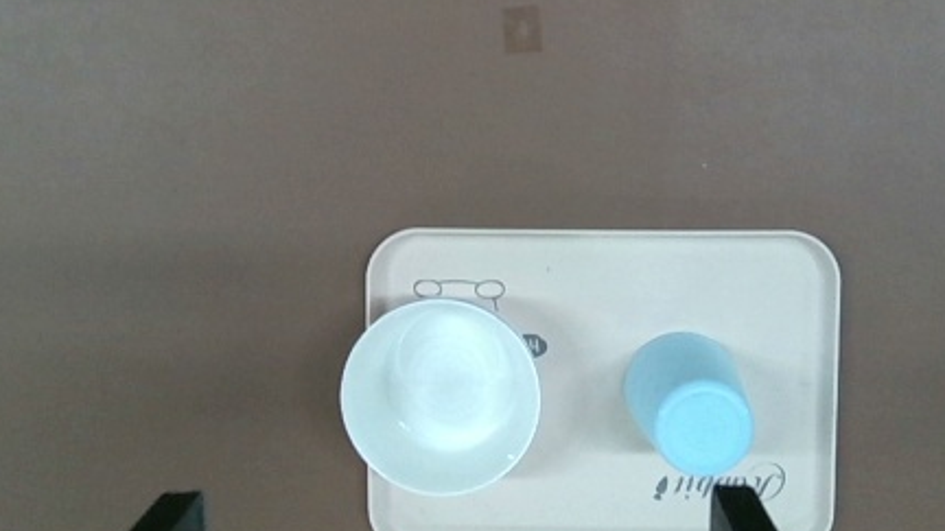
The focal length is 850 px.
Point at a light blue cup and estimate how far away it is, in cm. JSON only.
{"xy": [681, 387], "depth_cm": 46.7}
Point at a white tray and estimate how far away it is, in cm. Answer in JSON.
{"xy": [589, 497], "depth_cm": 56.0}
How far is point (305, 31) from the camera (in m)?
0.550
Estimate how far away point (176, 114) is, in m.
0.555
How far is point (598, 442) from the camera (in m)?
0.559
